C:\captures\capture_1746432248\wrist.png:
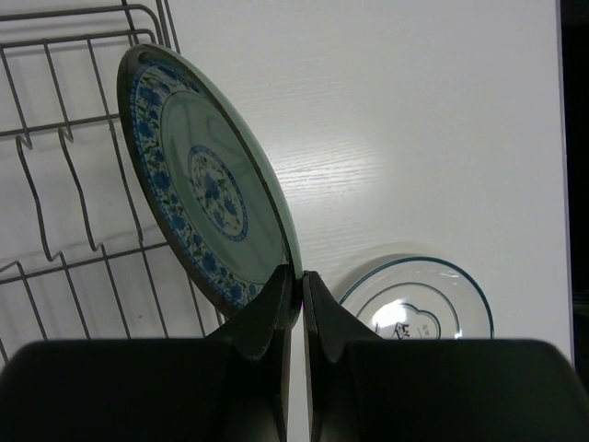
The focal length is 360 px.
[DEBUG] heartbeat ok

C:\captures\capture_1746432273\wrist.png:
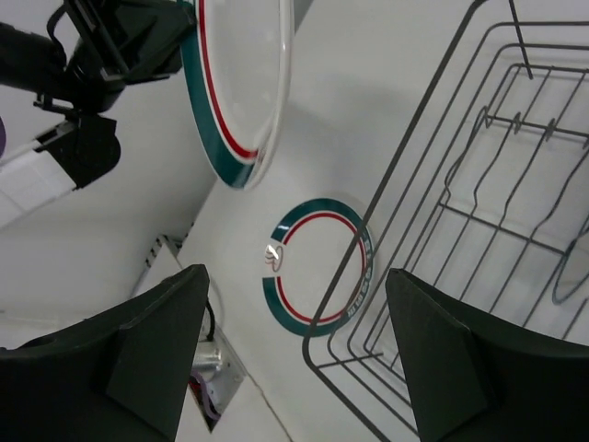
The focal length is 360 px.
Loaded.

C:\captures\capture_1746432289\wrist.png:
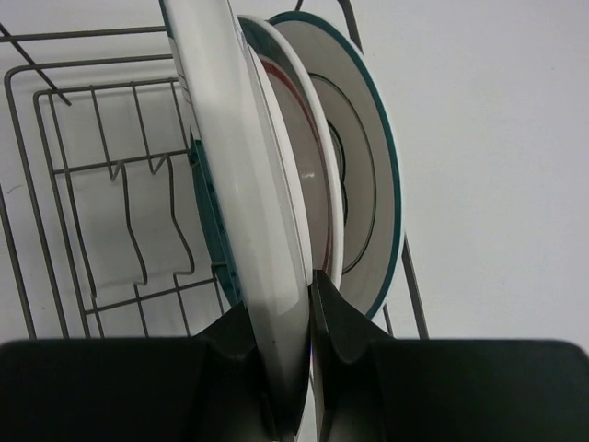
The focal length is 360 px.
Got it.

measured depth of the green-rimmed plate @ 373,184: 17 cm
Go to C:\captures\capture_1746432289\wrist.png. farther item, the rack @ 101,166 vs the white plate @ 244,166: the rack
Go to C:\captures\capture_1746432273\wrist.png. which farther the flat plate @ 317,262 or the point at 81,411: the flat plate @ 317,262
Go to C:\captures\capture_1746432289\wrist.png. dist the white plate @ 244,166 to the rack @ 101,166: 27 cm
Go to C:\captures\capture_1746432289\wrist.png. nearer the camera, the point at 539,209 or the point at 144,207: the point at 144,207
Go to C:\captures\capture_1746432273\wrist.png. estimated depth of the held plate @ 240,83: 25 cm
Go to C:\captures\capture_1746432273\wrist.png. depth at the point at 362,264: 48 cm
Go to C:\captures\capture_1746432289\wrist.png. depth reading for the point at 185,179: 32 cm
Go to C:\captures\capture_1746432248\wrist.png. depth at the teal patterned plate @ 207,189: 19 cm
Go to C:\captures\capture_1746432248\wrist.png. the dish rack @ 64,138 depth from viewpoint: 29 cm
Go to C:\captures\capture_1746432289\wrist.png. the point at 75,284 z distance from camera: 29 cm
